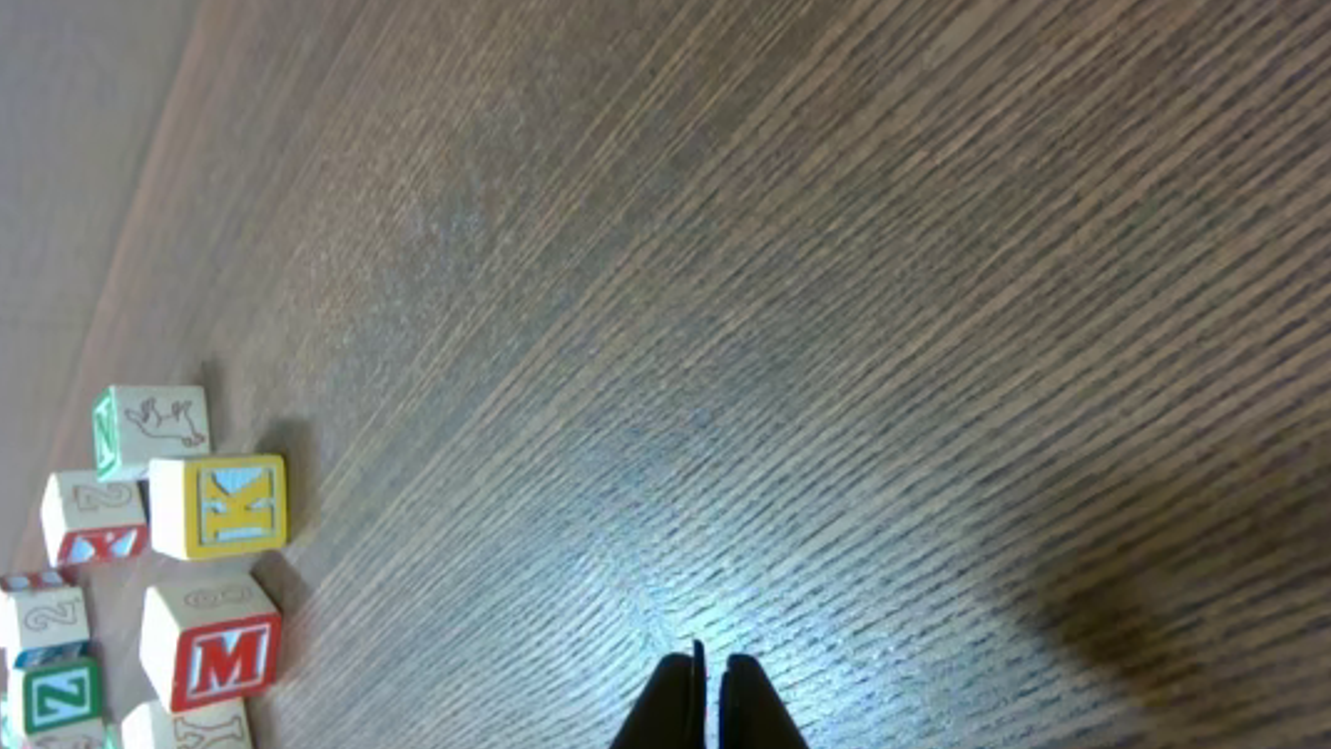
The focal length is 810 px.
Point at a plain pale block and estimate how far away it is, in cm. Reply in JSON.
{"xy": [153, 419], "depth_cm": 28.7}
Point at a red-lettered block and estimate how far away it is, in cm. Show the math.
Pixel: (212, 620)
Opposite edges: (139, 652), (280, 634)
Size in the image = √((280 - 139)² + (652 - 634)²) = 142 px
Physical size ≈ 4.4 cm
Depth = focal length · physical size / size in the image = 810 · 4.4 / 142 = 25.1 cm
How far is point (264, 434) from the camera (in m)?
0.267
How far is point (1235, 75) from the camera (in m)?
0.092
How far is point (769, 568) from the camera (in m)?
0.134
